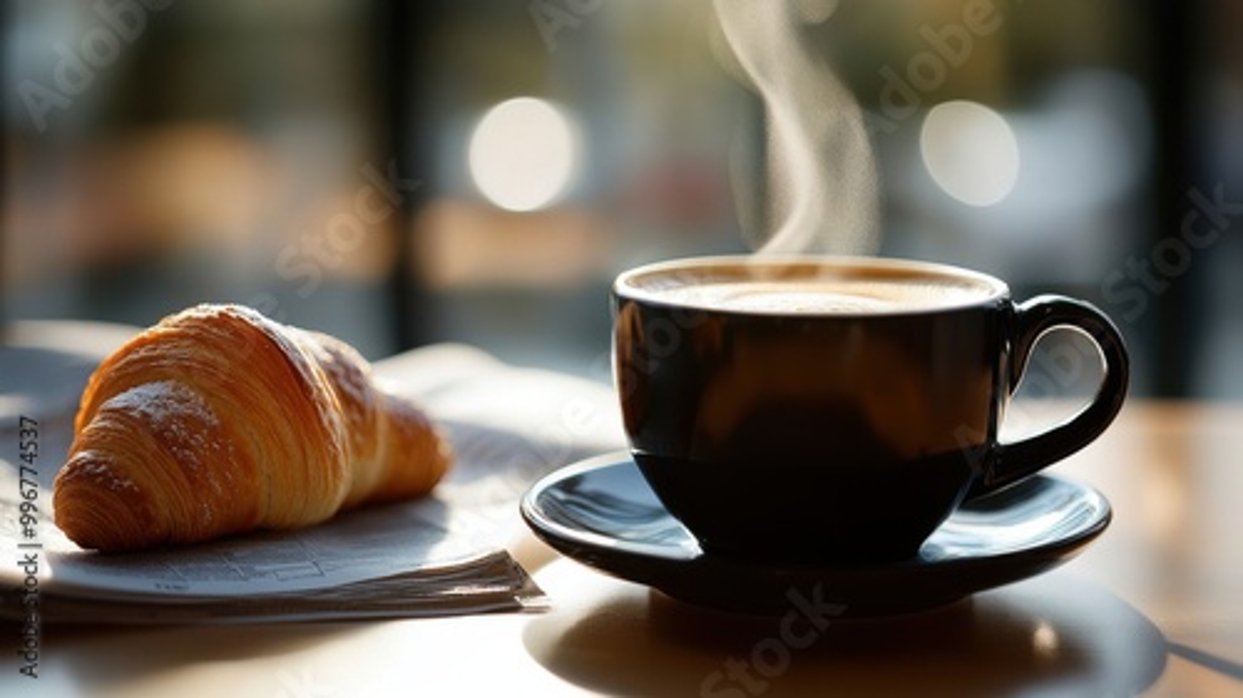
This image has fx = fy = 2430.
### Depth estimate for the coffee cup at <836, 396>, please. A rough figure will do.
That's 57 cm.

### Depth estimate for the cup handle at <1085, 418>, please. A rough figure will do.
That's 60 cm.

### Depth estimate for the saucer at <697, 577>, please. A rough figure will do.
That's 56 cm.

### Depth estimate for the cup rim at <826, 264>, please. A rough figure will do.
That's 65 cm.

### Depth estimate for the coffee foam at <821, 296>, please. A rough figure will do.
That's 62 cm.

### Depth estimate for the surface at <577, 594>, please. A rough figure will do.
That's 61 cm.

